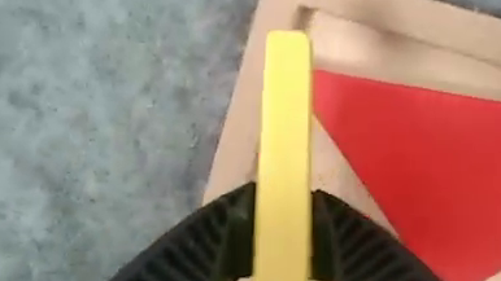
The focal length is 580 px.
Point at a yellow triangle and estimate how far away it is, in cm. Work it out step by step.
Position in the image: (283, 123)
Edges: (253, 225), (310, 225)
Size in pixels = 310 - 253 = 57 px
Actual size ≈ 1.1 cm
Depth = focal length · actual size / size in pixels = 580 · 1.1 / 57 = 11.2 cm
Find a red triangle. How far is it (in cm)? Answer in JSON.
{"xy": [464, 176], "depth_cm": 13.4}
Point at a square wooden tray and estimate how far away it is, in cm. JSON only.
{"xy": [412, 14], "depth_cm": 13.4}
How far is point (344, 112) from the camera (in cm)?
13.7
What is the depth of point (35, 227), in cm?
16.4
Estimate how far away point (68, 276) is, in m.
0.16
